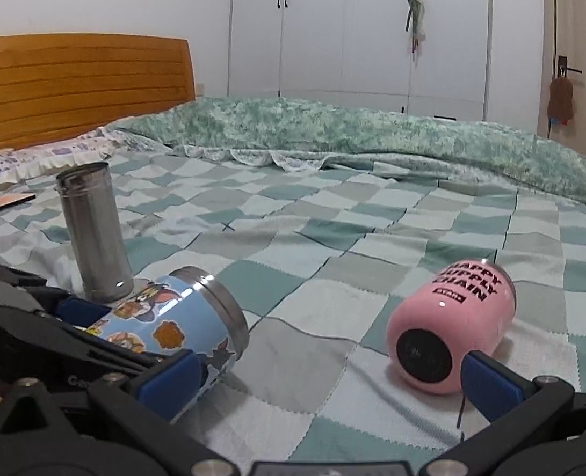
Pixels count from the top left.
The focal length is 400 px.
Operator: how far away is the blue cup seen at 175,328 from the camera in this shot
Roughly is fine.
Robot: About 9 in
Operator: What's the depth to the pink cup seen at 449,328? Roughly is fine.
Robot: About 10 in
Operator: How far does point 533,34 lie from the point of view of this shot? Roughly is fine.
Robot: About 65 in
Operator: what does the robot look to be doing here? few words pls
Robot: picking up a cup or tumbler
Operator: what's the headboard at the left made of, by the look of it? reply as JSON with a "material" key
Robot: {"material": "wood"}
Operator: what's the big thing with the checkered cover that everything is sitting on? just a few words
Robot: a bed
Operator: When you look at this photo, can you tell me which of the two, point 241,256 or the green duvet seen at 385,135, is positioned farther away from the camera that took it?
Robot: The green duvet seen at 385,135
